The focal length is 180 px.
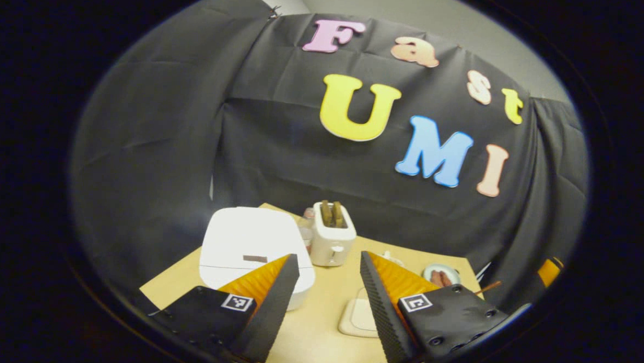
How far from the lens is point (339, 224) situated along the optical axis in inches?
22.50

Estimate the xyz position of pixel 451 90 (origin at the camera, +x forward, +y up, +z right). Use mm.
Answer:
(518, 465, 574)

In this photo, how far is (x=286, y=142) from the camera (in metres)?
0.811

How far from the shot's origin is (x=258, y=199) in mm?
929

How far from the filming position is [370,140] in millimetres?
733

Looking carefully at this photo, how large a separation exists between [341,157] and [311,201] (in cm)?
28.7

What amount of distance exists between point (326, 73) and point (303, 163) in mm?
518

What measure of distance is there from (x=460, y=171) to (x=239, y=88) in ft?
4.009

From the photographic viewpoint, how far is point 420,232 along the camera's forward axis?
0.804 metres

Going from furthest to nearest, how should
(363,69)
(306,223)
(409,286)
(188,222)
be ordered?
(188,222), (363,69), (306,223), (409,286)

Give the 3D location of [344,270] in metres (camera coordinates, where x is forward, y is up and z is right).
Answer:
(0.567, -0.375, 0.079)

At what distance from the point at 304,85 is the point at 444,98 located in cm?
65.9

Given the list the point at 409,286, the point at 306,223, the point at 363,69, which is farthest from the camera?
the point at 363,69

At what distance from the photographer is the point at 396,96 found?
0.639 m

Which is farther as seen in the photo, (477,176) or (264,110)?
(264,110)

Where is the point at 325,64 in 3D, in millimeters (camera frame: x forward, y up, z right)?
(667, 637, 10)

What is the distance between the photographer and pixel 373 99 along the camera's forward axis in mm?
682

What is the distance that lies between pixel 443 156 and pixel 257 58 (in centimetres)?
112.8

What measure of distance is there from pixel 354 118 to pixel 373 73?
275 millimetres

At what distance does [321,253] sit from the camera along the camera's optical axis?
512 millimetres

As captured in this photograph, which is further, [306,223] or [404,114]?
[404,114]

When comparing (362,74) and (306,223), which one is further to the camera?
(362,74)

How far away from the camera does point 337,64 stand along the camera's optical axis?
0.657 metres
